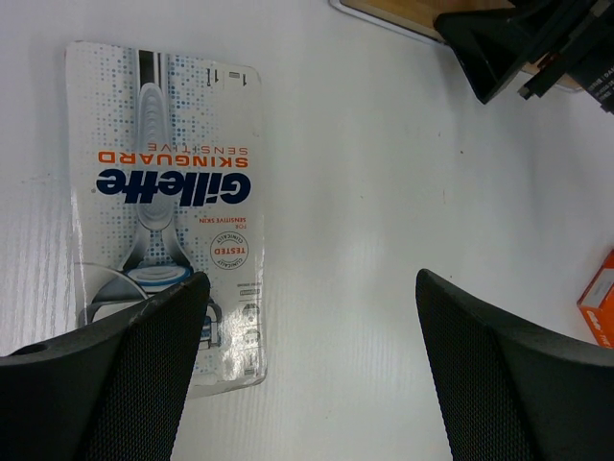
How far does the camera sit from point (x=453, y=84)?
33.3 centimeters
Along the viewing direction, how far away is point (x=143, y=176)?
20.8 centimeters
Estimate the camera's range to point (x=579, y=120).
41.3 centimeters
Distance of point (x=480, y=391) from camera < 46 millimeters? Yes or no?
no
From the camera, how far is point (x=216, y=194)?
22.5 centimeters
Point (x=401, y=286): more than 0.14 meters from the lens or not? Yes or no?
yes
